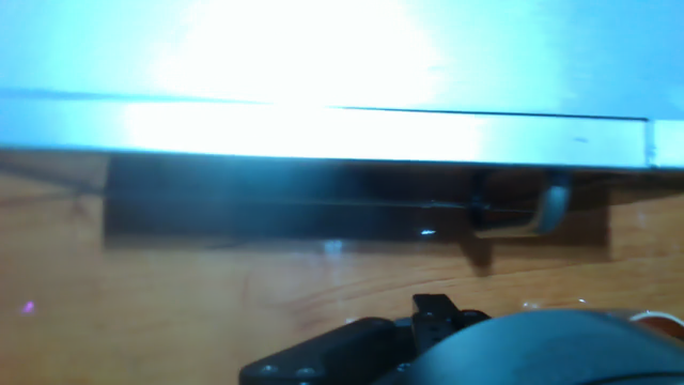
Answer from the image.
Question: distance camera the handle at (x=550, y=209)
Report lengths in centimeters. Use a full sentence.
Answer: The handle at (x=550, y=209) sits 26.0 cm from the camera.

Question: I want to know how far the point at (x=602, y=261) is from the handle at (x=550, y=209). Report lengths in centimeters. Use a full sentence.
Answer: The handle at (x=550, y=209) lies at a distance from the point at (x=602, y=261) of about 27.6 cm.

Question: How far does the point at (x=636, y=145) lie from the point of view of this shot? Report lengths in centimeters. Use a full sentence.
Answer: The distance from the camera to the point at (x=636, y=145) is 22.4 cm.

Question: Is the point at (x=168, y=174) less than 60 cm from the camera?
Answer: Yes.

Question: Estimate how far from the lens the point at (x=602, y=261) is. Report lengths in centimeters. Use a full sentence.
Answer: From where the picture was taken, the point at (x=602, y=261) is about 48.6 cm away.

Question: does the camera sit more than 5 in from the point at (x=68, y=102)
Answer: Yes.

